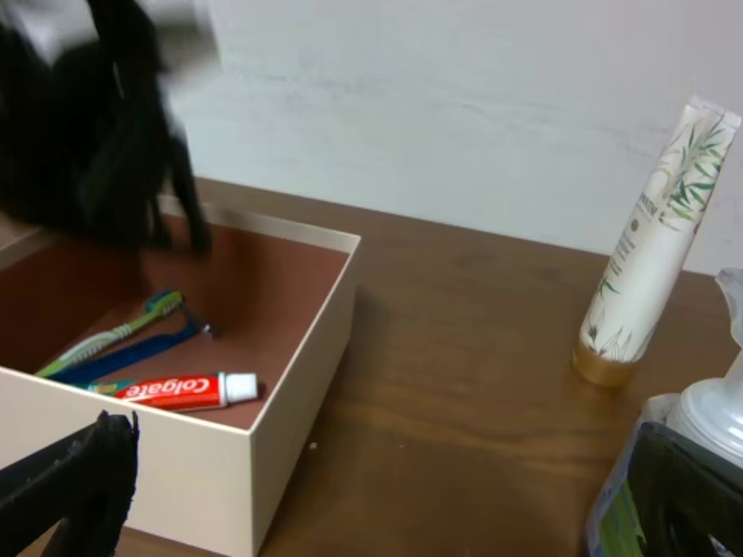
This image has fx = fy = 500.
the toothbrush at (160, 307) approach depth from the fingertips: 27.0 centimeters
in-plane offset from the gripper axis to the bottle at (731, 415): Right 12.9 centimeters, down 5.1 centimeters
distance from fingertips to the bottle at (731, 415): 15.7 centimeters
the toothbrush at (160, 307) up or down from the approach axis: Down
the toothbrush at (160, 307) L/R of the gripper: Left
